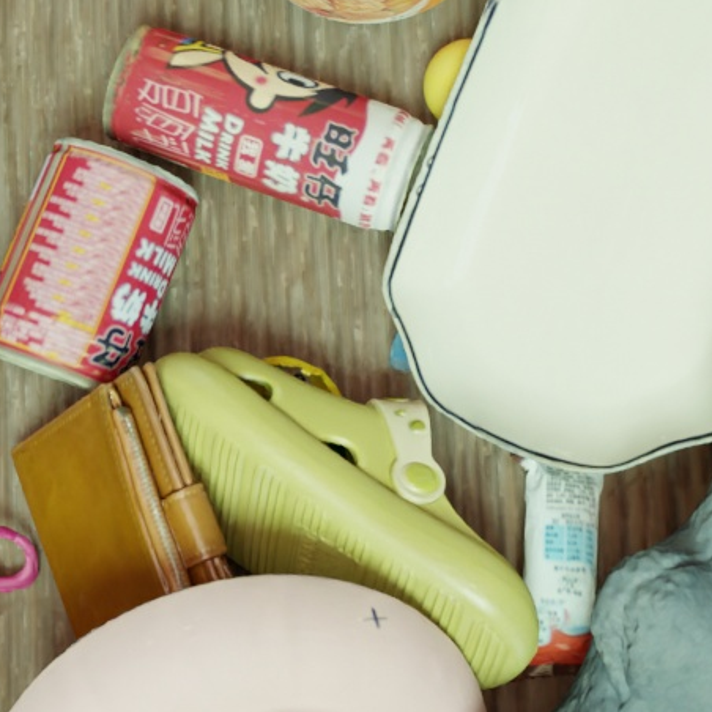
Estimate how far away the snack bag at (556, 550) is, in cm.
60.1
